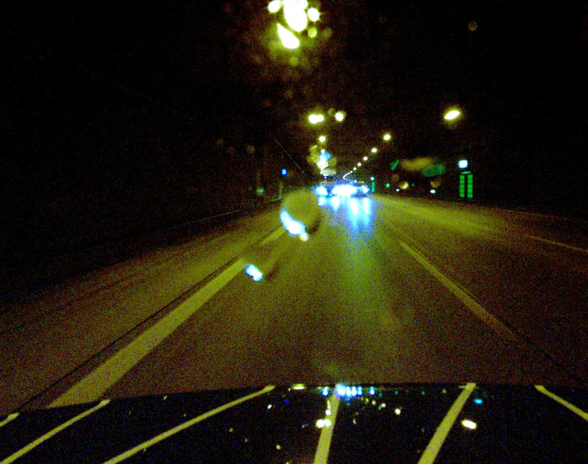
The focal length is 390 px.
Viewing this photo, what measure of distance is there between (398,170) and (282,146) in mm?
26139

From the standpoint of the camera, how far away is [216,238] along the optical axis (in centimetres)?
1320

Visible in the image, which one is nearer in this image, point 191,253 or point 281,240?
point 191,253

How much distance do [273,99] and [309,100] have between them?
1454 mm

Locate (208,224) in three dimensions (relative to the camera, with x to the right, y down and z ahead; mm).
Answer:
(-3417, -317, 16467)

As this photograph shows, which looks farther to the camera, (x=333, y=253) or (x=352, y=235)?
(x=352, y=235)

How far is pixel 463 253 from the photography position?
8690 mm

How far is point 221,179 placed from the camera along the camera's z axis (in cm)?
1959

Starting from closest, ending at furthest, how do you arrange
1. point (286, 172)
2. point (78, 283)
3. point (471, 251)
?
point (78, 283) → point (471, 251) → point (286, 172)

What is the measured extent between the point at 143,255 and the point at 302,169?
66006 millimetres

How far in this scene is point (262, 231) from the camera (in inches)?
577

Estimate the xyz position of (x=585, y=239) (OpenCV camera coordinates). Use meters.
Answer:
(7.77, 0.25, 9.66)

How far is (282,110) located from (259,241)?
801cm

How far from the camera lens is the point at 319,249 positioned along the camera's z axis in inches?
403

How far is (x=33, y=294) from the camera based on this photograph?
6.76m

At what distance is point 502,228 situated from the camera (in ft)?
41.0

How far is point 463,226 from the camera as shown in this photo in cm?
1347

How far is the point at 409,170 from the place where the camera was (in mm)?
51044

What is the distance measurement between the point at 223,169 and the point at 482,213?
43.2 ft

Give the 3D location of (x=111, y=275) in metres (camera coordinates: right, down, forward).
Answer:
(-3.55, 0.83, 8.30)

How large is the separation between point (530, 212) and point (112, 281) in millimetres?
17882

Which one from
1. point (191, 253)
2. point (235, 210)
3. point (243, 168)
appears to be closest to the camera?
point (191, 253)

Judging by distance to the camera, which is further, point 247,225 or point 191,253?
point 247,225
